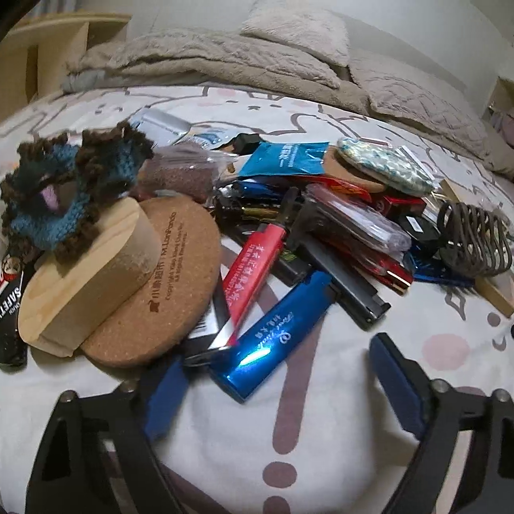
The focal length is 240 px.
Query: Consider two statements: the wooden block at (x=104, y=284) is to the right of the blue lighter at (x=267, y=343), and the wooden block at (x=104, y=284) is to the left of the blue lighter. Which statement holds, the first claim or the second claim?
[A] the first claim
[B] the second claim
Result: [B]
Query: If the wooden block at (x=104, y=284) gets towed away from the middle of the image, which side goes first, right or left?
[A] right
[B] left
Result: [B]
Query: As the camera sees it, on which side, left or right, is the cork disc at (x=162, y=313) free to be touched without a sideways swipe also catching the blue lighter?
[A] right
[B] left
Result: [B]
